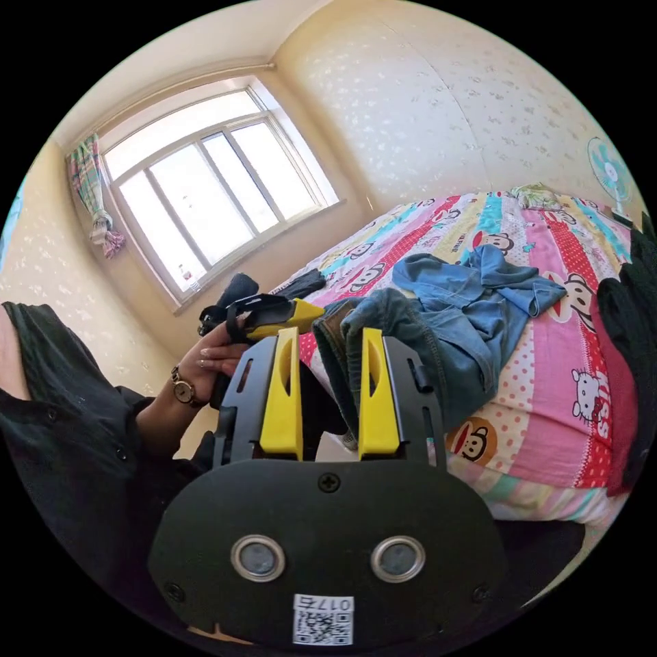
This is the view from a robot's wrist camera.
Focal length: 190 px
what depth is the point at (405, 216) at
Answer in a sentence.
Answer: The camera is 107.8 cm from the point at (405, 216).
Of the point at (315, 354) and the point at (201, 220), which lies nearer to the camera? Answer in a sentence.
Answer: The point at (315, 354) sits closer.
Kindly provide the distance between the point at (209, 363) and the point at (405, 216). Tell me briefly.
Answer: Around 137.2 cm, point to point.
Straight-line distance, the point at (382, 393) to the point at (315, 354)? Answer in a sentence.
Answer: I'd say 37.2 cm.
